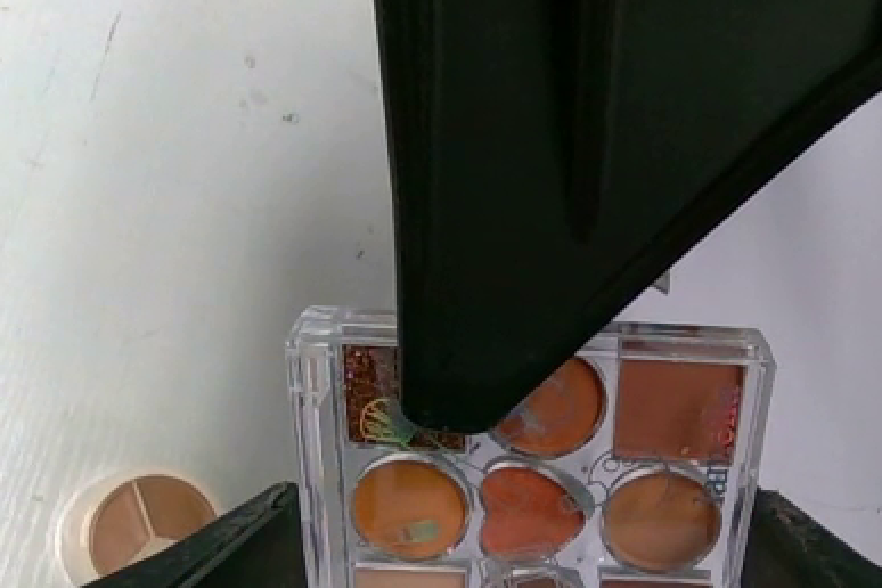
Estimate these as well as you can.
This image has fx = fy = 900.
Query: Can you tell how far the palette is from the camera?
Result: 150 mm.
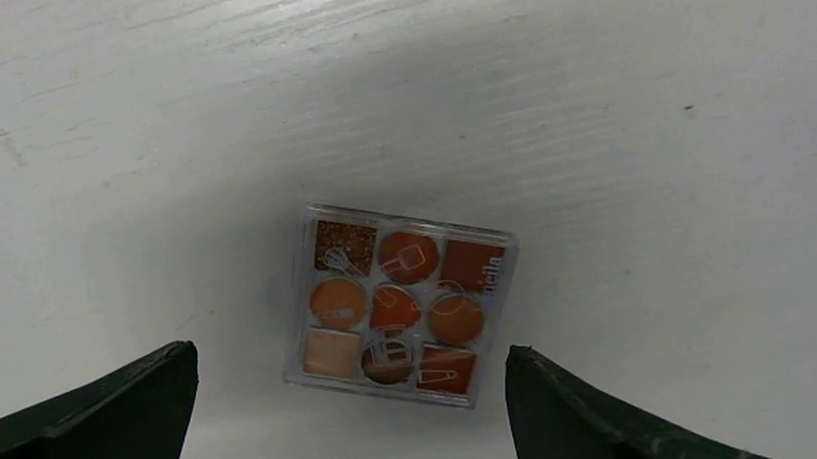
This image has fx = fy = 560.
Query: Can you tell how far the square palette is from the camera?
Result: 187 mm.
